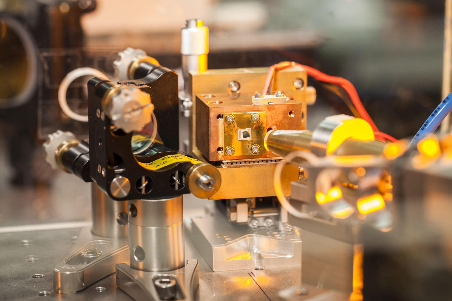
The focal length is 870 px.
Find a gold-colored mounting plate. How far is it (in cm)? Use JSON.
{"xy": [244, 133], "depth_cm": 41.3}
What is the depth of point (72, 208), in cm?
59.5
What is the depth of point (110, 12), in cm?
54.2
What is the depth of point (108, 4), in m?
0.541
